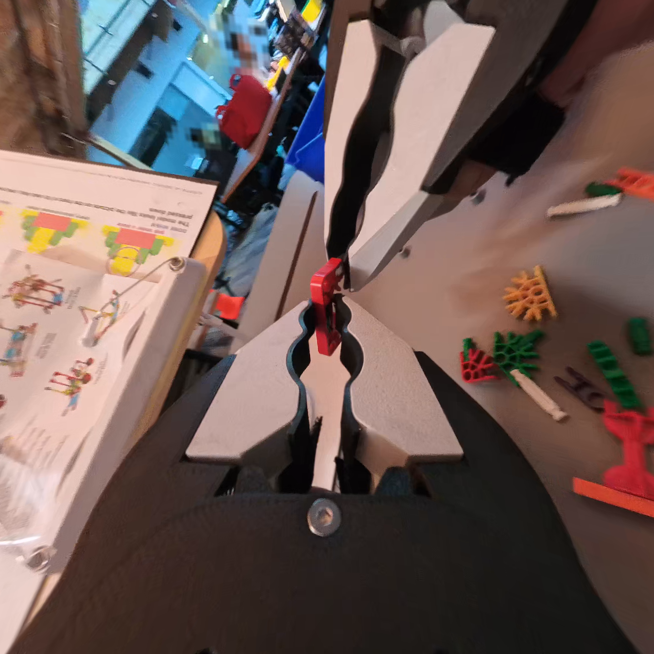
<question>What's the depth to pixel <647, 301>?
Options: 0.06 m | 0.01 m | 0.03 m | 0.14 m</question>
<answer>0.14 m</answer>
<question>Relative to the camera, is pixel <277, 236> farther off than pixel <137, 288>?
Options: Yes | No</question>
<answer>Yes</answer>
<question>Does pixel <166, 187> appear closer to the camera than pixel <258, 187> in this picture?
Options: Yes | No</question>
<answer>Yes</answer>
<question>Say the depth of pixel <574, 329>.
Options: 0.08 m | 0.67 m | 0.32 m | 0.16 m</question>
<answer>0.16 m</answer>
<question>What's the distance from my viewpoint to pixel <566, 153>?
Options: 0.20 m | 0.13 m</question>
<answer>0.20 m</answer>
